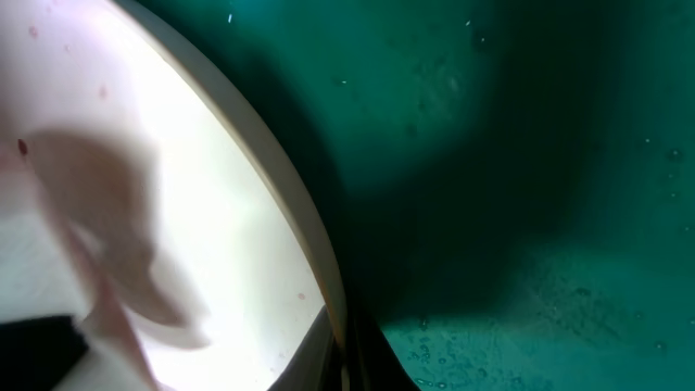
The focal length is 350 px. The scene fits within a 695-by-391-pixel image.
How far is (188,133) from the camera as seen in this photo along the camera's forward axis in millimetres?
93

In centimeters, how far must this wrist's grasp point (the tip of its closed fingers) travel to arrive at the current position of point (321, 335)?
2.2

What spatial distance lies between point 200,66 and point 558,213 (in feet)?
0.274

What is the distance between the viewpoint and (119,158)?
10.8cm

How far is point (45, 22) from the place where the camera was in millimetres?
93

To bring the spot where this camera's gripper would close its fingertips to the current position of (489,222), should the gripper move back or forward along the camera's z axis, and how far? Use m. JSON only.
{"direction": "back", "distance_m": 0.021}

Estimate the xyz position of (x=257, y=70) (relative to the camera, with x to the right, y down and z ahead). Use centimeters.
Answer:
(-1.9, -2.8, 7.9)

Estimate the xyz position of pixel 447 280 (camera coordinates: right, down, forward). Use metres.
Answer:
(0.025, 0.021, 0.084)

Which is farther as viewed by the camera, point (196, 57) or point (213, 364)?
point (213, 364)

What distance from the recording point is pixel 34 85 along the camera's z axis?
10.7 cm

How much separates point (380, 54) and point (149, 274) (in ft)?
0.368

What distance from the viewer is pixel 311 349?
0.222 feet

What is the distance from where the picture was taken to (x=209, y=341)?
12.8 cm

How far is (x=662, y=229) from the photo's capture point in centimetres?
6.3

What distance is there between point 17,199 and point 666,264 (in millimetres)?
199

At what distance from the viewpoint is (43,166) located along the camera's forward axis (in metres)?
0.124

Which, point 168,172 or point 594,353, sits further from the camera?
point 168,172

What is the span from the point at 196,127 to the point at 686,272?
11.0 cm

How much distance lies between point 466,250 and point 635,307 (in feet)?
0.113

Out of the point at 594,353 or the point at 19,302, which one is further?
the point at 19,302

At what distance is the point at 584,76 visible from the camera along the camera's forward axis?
0.058 metres

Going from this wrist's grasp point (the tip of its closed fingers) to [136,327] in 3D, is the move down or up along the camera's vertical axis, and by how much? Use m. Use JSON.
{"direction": "down", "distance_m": 0.021}

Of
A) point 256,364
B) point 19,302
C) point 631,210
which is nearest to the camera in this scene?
point 631,210

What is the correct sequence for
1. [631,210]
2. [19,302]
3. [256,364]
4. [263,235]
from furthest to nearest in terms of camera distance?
[19,302], [256,364], [263,235], [631,210]

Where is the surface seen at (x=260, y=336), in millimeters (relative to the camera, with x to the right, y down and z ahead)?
(-28, 47, 116)

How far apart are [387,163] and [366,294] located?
3.9 cm

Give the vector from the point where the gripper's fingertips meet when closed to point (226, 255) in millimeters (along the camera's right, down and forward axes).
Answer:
(-36, -16, 12)
